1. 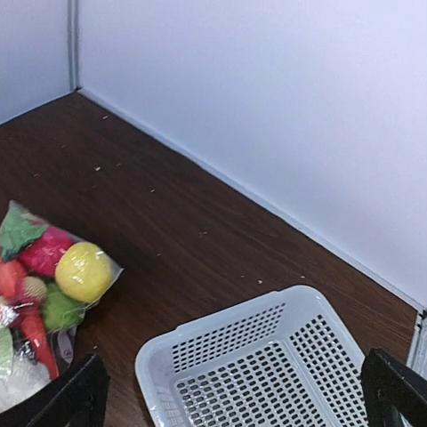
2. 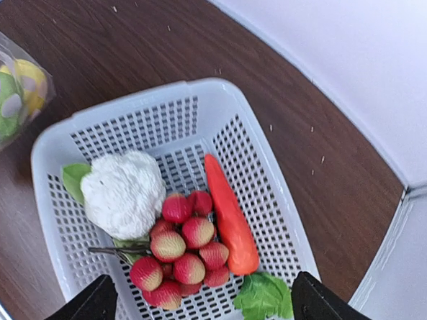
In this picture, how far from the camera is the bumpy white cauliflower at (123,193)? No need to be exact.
about 260 millimeters
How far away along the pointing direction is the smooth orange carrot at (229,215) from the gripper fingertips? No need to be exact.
about 195 millimeters
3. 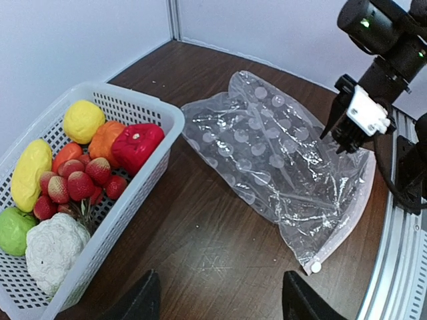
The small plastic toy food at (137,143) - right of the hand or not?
no
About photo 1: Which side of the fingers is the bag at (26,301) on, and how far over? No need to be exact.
236 millimeters to the left
